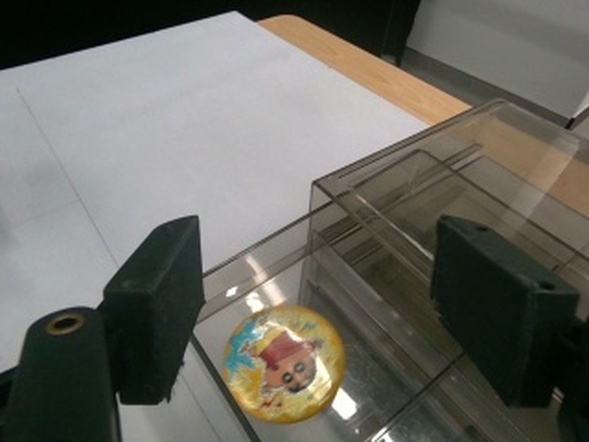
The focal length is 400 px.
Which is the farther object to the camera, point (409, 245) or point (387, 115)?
point (387, 115)

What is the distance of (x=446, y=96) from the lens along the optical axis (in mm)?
447

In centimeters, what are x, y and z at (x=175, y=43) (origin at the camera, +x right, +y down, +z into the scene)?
(-14.3, -21.3, 47.4)

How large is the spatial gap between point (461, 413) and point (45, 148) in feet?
1.175

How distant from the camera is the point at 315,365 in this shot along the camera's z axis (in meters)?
0.142

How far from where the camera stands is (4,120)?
1.172ft

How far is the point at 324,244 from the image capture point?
0.174 metres

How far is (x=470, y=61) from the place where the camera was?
156.7 cm

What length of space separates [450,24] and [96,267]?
167.8 centimetres

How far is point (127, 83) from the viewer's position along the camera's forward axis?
0.409m

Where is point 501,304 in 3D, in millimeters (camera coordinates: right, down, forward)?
(39, 16, 77)

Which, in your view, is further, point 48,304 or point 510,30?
point 510,30

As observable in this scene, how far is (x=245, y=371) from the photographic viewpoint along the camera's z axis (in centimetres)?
13.9

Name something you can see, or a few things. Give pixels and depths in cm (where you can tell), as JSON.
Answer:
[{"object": "badge", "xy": [284, 363], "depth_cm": 14.1}, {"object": "clear box", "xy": [407, 185]}]

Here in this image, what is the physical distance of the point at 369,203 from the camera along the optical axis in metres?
0.160

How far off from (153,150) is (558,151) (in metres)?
0.290

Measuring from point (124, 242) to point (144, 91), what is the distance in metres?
0.199

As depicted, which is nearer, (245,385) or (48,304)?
(245,385)
